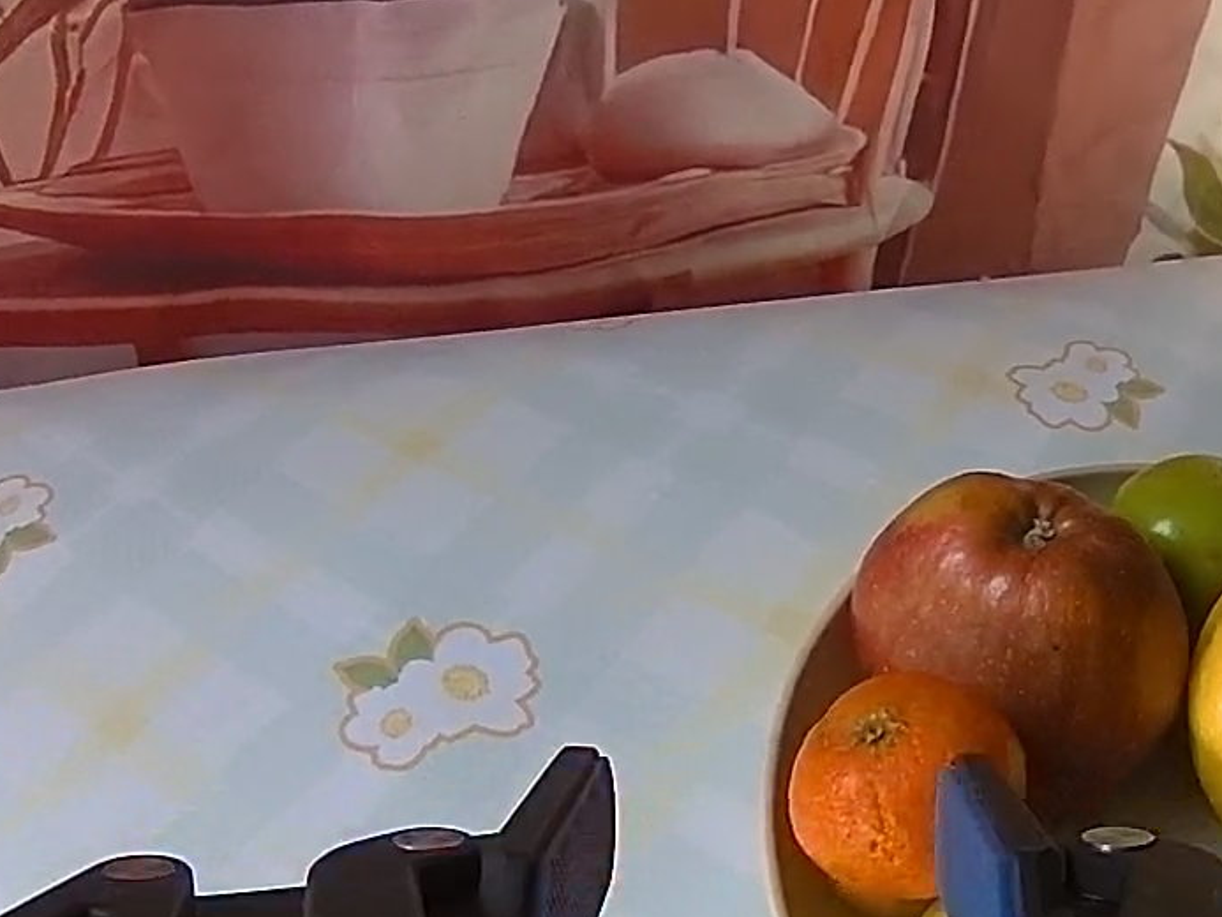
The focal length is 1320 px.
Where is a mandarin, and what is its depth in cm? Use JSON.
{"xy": [889, 775], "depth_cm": 19.0}
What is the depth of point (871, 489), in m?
0.31
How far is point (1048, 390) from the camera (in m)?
0.35
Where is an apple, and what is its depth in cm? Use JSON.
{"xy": [1014, 625], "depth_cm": 21.8}
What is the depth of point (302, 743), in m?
0.25
